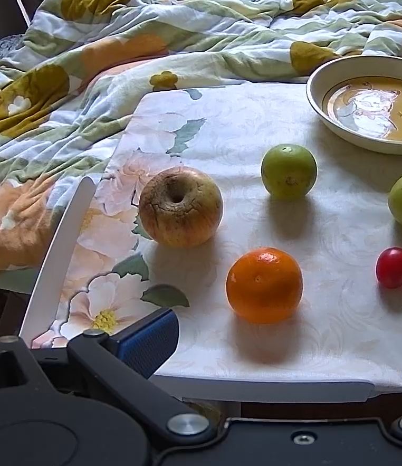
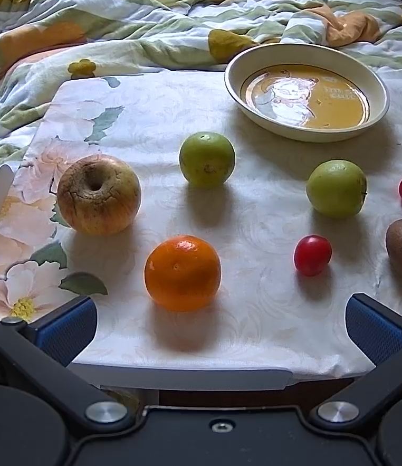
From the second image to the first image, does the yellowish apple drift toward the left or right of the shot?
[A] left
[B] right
B
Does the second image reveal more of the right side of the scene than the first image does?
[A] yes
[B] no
A
